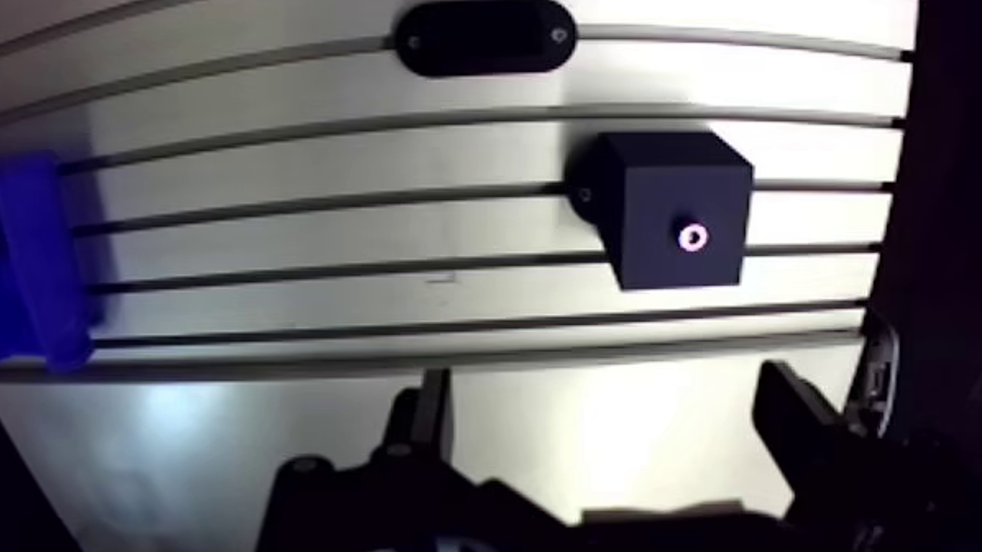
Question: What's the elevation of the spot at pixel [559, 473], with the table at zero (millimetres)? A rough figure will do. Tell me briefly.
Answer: It's 0 millimeters up.

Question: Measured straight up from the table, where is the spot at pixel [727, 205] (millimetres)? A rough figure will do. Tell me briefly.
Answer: It's 71 millimeters up.

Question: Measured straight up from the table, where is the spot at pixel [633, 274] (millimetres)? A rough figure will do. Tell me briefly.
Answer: Its height is 71 millimeters.

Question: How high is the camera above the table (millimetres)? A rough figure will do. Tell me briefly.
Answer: It's 381 millimeters up.

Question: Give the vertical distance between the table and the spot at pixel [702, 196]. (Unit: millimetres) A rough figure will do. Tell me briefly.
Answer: It's 71 millimeters up.

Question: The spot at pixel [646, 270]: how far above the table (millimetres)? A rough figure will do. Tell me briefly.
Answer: It's 70 millimeters up.

